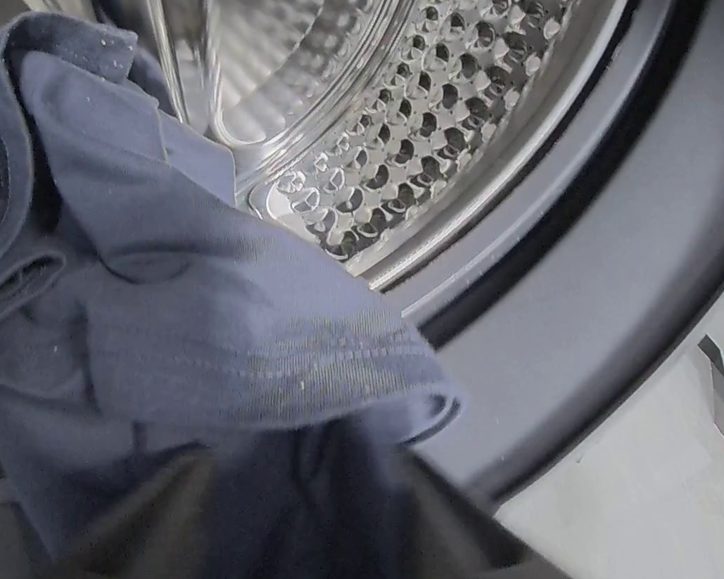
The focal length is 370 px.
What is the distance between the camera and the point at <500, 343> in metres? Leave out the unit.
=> 0.116
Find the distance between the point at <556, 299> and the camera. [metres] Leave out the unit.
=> 0.110
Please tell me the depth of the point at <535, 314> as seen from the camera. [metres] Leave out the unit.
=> 0.113
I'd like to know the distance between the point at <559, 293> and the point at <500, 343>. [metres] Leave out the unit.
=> 0.024
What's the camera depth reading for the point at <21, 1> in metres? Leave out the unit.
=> 0.120
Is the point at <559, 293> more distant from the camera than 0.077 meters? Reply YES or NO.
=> YES
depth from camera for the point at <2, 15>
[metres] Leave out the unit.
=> 0.118
